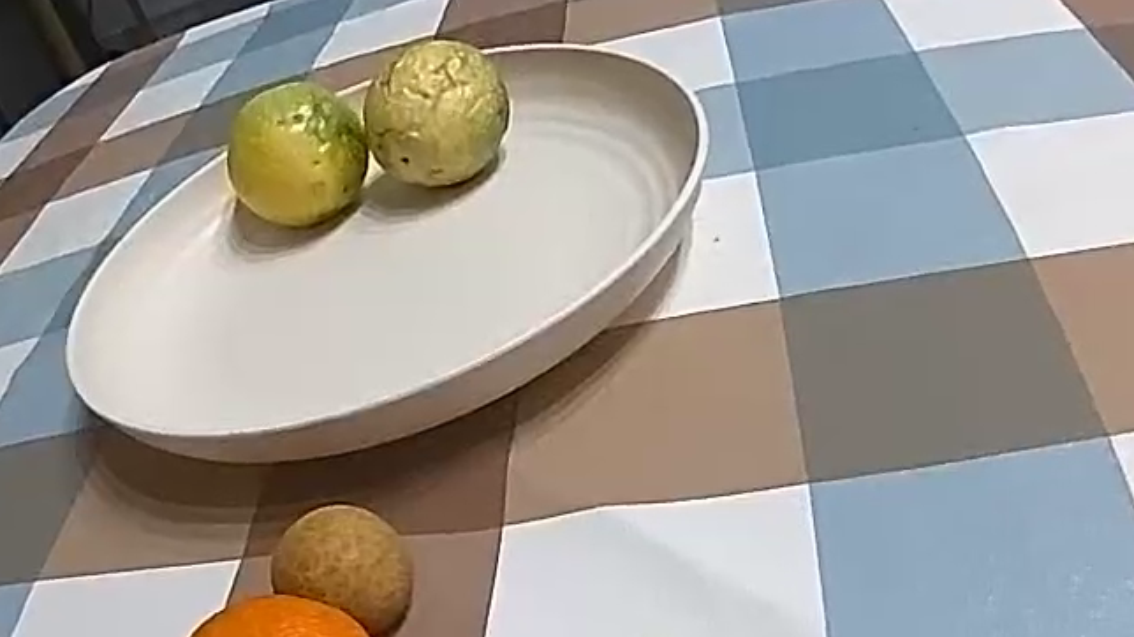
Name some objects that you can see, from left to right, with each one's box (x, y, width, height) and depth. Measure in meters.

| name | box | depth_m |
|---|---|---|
| white plate | [67, 46, 639, 417] | 0.343 |
| yellow-green passion fruit | [363, 39, 148, 149] | 0.329 |

